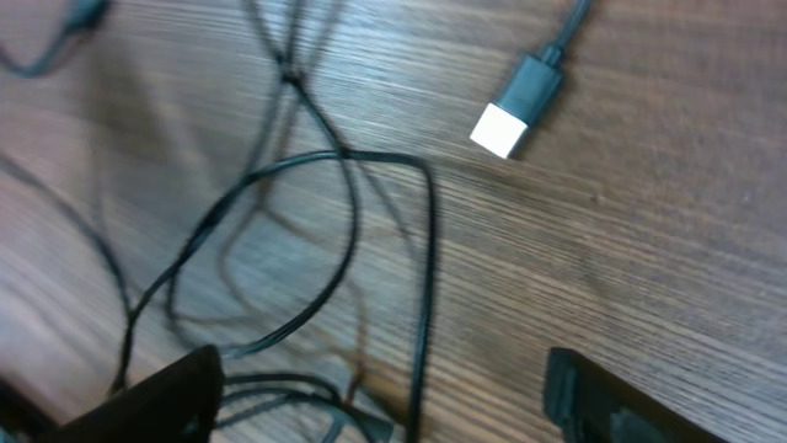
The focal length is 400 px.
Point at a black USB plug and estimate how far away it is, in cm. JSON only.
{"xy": [512, 112], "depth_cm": 11.9}
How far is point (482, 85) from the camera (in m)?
0.127
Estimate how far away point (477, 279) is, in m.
0.142
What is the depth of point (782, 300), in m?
0.106
